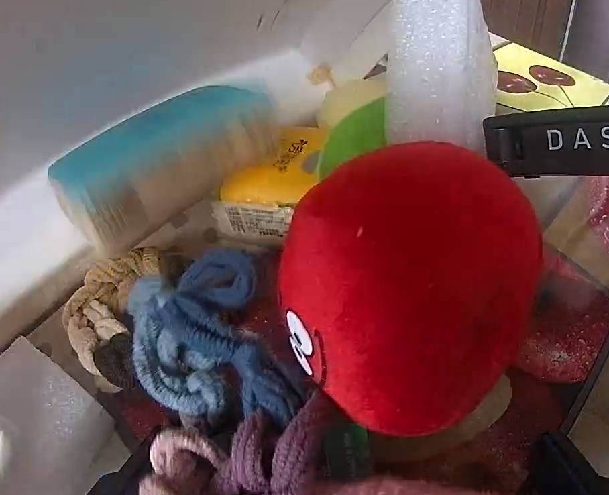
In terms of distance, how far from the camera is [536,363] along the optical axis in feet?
0.37

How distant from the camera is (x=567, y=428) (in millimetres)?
97

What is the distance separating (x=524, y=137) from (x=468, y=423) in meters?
0.09

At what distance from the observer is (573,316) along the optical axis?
12.4cm

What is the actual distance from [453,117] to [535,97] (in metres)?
0.18

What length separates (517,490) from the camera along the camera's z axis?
0.09m

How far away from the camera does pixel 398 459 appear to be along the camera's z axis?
9.8 centimetres

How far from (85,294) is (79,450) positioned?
0.05 metres

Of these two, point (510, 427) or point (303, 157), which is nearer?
point (510, 427)

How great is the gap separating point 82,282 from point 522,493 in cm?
17.4

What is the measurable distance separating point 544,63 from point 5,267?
37.2 cm

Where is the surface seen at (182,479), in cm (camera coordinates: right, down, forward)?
(-2.8, 4.9, 7.7)

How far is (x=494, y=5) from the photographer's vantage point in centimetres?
39.1

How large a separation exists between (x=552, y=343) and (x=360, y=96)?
13.3cm

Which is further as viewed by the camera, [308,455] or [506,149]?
[506,149]

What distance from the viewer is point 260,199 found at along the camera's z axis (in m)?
0.14

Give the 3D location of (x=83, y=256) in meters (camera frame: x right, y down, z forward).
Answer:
(-0.089, 0.000, 0.151)

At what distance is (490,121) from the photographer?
108mm

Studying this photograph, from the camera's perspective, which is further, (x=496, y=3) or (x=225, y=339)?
(x=496, y=3)

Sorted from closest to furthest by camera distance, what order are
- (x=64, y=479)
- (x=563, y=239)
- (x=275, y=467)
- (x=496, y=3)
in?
(x=275, y=467) < (x=64, y=479) < (x=563, y=239) < (x=496, y=3)

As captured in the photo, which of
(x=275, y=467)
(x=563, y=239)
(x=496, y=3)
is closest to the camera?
(x=275, y=467)

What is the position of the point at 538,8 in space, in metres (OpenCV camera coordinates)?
(0.241, -0.283, 0.352)

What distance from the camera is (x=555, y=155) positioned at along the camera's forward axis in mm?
99
